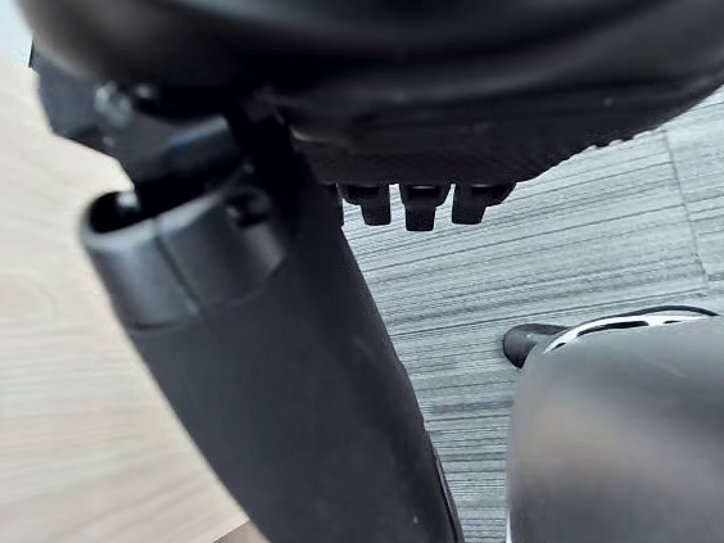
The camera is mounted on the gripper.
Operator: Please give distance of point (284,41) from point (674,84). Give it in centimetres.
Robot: 4.9 cm
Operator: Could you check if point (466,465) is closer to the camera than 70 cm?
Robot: Yes
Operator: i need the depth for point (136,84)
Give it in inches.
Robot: 1.9 in
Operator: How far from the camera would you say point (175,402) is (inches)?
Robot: 2.3 in
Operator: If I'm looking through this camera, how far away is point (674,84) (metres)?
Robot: 0.048 m
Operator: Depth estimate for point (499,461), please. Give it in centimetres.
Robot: 55.0 cm
